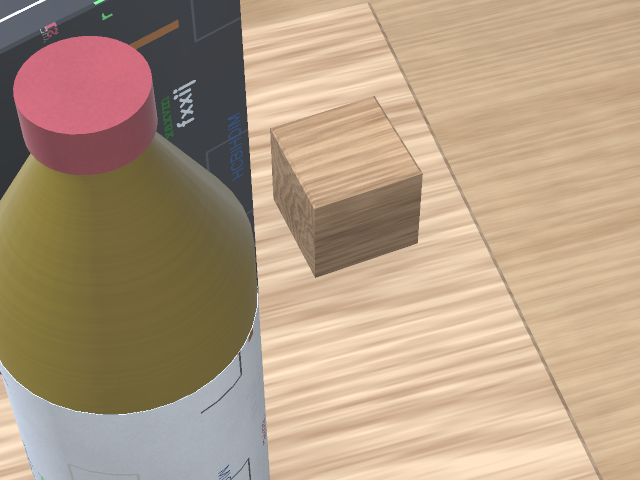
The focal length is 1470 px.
measured depth of the block seen at (346, 185) = 50.3 cm
measured depth of the spot at (357, 247) = 52.5 cm
foreground pick, the spot at (411, 240) vs the bottle seen at (124, 286) = the bottle seen at (124, 286)
camera-to-spot at (137, 115) distance = 31.3 cm
camera proximity the spot at (483, 206) vs the spot at (243, 286) = the spot at (243, 286)
range to the spot at (30, 161) = 33.6 cm
